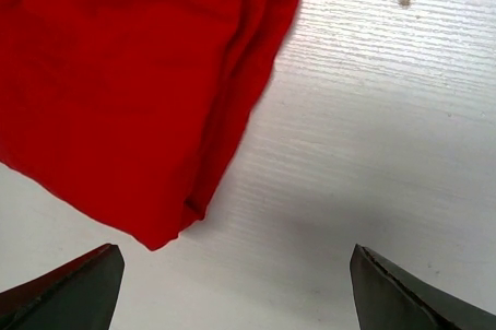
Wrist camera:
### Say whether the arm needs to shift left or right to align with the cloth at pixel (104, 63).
Left

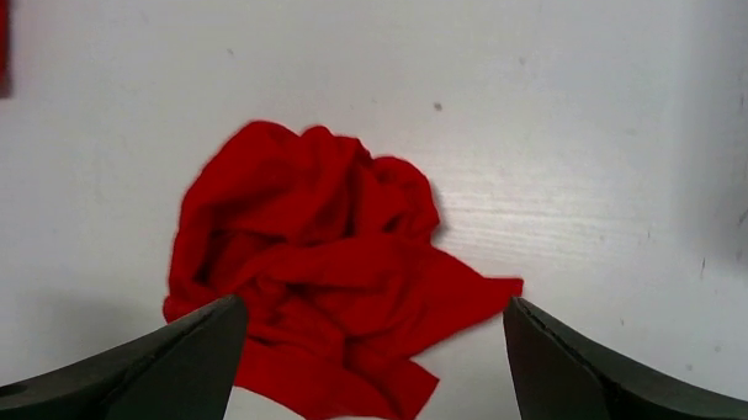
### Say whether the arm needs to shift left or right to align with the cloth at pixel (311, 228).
Left

